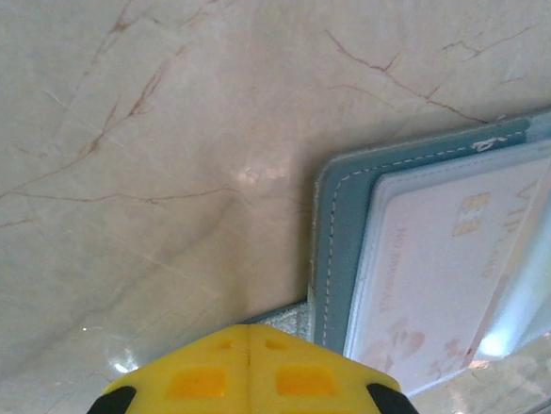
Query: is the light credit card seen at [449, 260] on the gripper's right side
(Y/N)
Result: Y
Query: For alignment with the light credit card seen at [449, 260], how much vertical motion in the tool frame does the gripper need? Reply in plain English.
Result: The TCP, moving up or down in the tool frame to center on the light credit card seen at [449, 260], needs to go 1.5cm up.
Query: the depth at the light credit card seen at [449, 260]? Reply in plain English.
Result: The z-distance from the camera to the light credit card seen at [449, 260] is 10.0cm.
